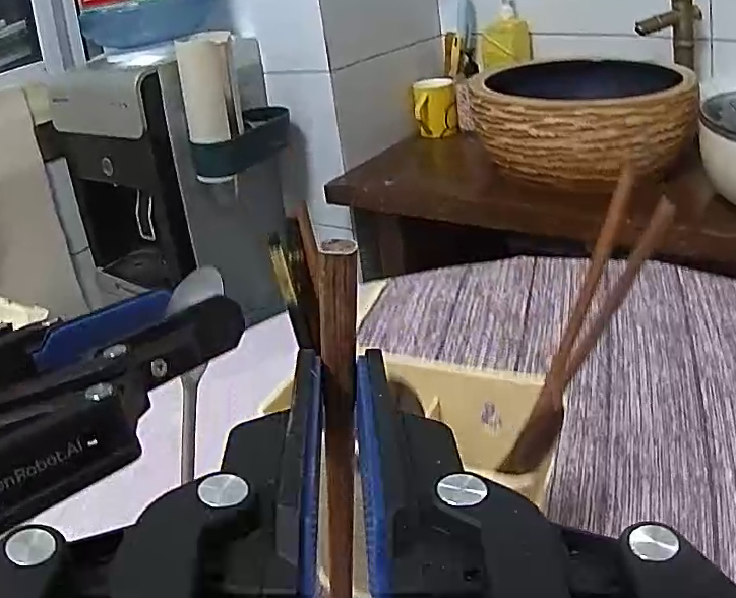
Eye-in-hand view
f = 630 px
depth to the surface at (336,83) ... 1039 millimeters
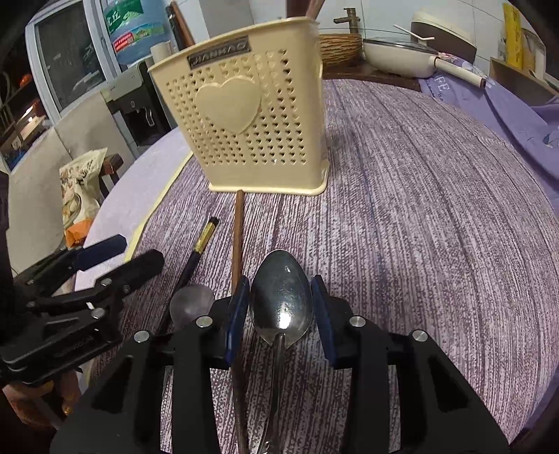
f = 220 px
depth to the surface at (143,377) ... 44 millimeters
